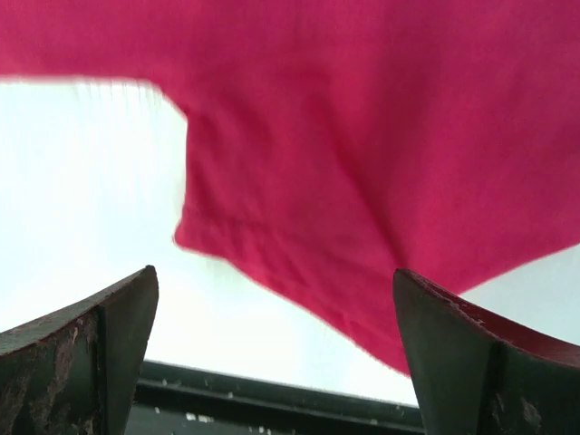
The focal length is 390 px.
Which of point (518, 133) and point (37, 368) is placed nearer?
point (37, 368)

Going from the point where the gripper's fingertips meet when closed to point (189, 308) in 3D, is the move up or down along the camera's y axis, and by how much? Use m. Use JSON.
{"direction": "down", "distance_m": 0.028}

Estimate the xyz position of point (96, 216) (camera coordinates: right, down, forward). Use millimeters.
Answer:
(-97, -1, 194)

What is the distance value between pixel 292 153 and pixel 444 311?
0.296 ft

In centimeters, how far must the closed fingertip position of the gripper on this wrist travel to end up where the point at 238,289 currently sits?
5.8

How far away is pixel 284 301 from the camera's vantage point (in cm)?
20.0

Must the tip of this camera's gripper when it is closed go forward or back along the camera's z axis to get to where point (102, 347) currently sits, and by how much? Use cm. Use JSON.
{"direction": "back", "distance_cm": 4.9}

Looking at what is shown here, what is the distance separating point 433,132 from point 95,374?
14.0 cm

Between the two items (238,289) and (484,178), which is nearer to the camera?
(484,178)

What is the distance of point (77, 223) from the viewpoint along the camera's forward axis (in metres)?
0.197

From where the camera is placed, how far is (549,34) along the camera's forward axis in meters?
0.136

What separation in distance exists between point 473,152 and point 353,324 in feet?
0.321

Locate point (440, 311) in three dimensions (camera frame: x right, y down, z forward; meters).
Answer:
(0.040, 0.025, 0.105)

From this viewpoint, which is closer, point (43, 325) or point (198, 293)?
point (43, 325)

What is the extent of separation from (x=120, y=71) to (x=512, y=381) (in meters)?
0.167

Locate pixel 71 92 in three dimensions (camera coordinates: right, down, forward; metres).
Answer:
(-0.095, -0.054, 0.168)

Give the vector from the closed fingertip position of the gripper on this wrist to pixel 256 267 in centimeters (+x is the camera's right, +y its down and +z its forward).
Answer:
(-1.1, 0.3, 4.1)

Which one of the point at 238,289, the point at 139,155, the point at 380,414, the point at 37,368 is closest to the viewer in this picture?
the point at 37,368

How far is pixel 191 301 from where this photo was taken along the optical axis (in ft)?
0.685

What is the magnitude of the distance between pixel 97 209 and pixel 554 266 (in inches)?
8.45

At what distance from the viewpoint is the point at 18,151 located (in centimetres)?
18.4

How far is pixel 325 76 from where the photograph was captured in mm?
151

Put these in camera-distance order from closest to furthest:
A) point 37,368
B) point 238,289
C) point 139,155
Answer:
point 37,368, point 139,155, point 238,289

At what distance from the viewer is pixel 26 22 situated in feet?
0.512

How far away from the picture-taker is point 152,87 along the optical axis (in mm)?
162

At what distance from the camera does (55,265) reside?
0.211m
